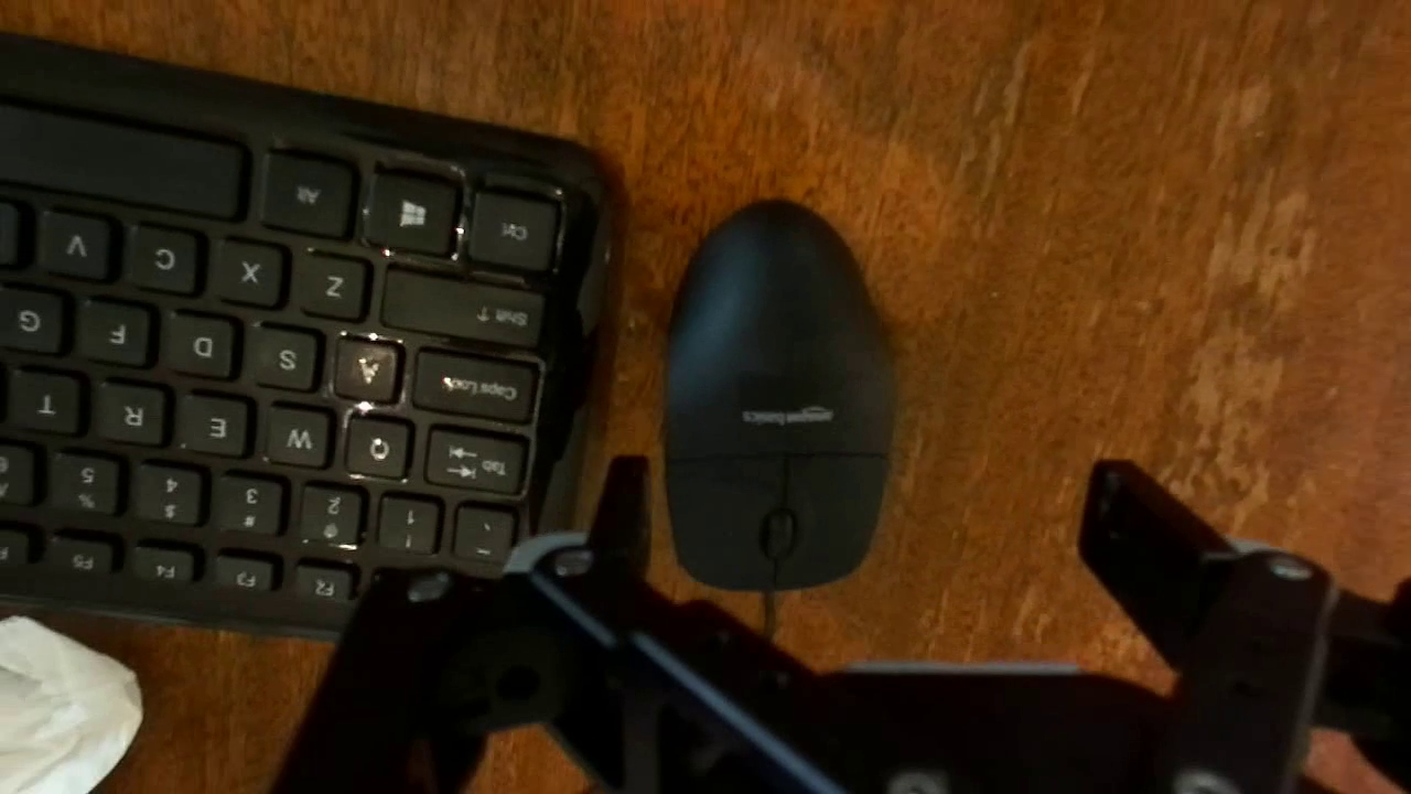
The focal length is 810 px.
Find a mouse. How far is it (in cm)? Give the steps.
Position in the image: (778, 354)
Edges: (772, 596), (789, 202)
Span in the image = √((789 − 772)² + (596 − 202)²) = 394 px
Actual span ≈ 10.3 cm
Distance from the camera = focal length × actual span ÷ span in the image = 810 × 10.3 ÷ 394 = 21.2 cm
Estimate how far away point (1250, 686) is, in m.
0.085
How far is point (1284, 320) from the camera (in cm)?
23.5
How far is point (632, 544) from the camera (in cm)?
12.8
